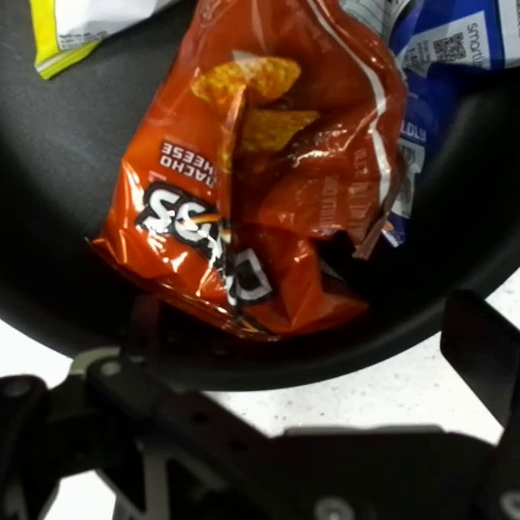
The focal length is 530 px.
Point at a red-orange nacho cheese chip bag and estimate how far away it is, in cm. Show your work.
Position in the image: (260, 161)
Edge pixels: (145, 117), (389, 203)
Apparent span = sqrt((389 - 145)^2 + (203 - 117)^2) = 259 px
Physical span ≈ 9.1 cm
Distance from the camera = focal length * physical span / apparent span = 530 * 9.1 / 259 = 18.6 cm
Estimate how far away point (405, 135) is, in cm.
21.3
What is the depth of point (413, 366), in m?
0.283
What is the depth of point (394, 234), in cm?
21.4
